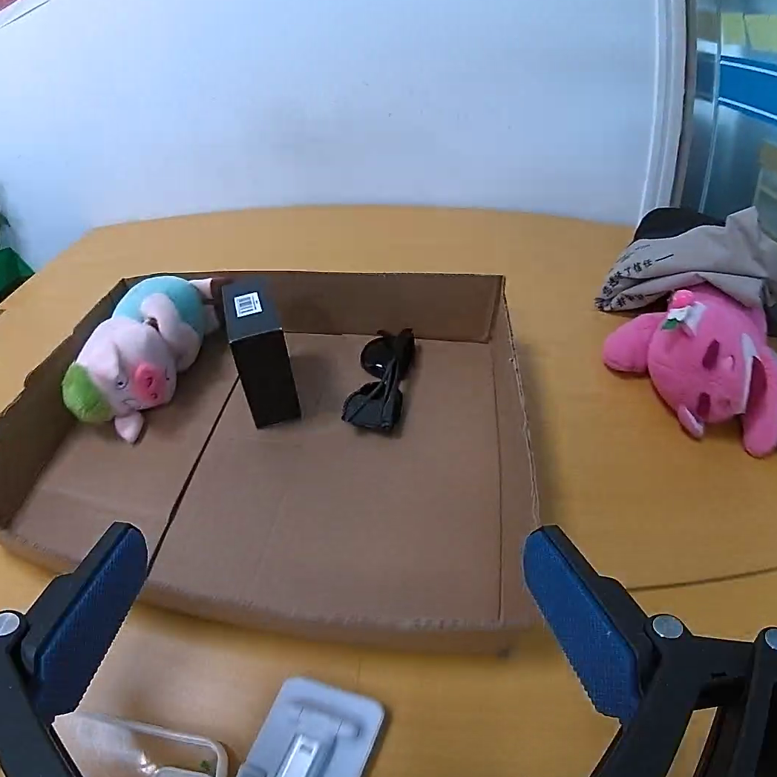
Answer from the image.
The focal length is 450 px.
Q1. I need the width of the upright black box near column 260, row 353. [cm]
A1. 4.3 centimetres wide.

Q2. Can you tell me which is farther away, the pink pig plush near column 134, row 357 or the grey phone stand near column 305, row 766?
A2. That's the pink pig plush.

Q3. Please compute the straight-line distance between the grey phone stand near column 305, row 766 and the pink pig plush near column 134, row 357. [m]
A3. Close to 0.345 metres.

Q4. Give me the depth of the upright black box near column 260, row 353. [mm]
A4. That's 356 millimetres.

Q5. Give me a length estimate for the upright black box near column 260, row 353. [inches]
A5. Roughly 5.5 inches.

